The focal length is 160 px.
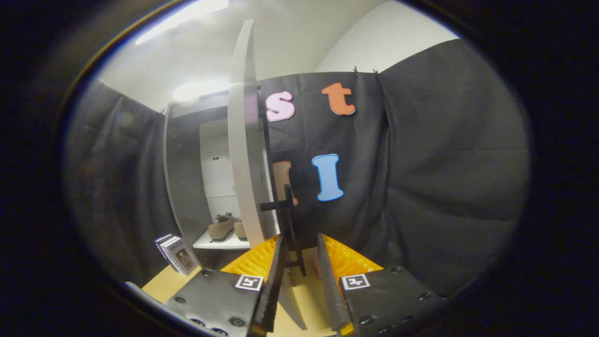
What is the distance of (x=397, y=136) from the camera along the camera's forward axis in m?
0.747

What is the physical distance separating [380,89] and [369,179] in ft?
2.166

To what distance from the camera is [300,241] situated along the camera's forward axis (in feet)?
2.955

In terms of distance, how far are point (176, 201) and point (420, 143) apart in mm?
1051

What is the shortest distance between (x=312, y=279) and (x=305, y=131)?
87.8cm

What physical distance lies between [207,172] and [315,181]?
1.877 ft

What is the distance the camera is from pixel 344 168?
859 millimetres

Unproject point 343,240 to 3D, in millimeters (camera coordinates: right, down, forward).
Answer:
(287, 532, 896)

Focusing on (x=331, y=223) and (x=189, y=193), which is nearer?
(x=189, y=193)

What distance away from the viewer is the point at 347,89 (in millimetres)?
815

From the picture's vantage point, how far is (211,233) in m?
0.438

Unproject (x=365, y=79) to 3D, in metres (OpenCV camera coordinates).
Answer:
(0.413, -0.661, 0.794)

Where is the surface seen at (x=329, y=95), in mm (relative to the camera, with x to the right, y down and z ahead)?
(173, -492, 826)

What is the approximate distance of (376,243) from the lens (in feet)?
2.977

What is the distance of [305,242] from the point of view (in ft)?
2.956

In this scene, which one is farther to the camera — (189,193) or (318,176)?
(318,176)

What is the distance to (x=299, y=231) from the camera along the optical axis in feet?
2.940

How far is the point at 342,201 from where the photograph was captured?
871mm

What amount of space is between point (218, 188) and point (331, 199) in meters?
0.606

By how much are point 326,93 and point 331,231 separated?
0.964 metres
